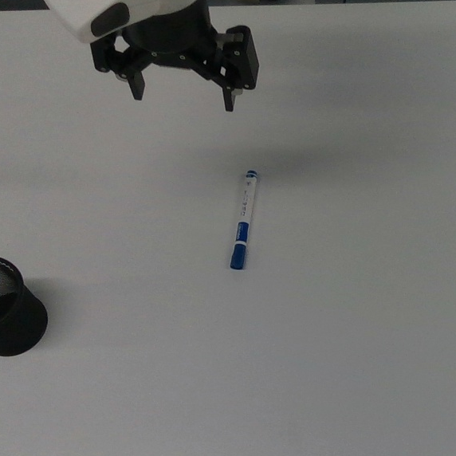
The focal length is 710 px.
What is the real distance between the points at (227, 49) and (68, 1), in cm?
15.7
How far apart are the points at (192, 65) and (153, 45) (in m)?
0.057
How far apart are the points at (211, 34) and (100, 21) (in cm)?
12.8
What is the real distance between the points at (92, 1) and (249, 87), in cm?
18.7
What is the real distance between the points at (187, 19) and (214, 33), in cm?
5.5
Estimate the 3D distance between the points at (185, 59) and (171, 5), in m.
0.090
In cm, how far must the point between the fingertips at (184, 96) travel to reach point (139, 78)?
4.7
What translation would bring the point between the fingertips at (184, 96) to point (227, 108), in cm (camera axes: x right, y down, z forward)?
4.5, 1.4, -0.9
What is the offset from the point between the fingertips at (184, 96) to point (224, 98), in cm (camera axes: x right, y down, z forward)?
4.4, 0.7, -2.4
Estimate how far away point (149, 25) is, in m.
0.572
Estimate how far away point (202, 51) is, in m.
0.635
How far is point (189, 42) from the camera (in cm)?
60.3
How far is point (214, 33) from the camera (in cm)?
63.3
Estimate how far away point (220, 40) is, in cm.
63.0
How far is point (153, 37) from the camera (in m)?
0.586
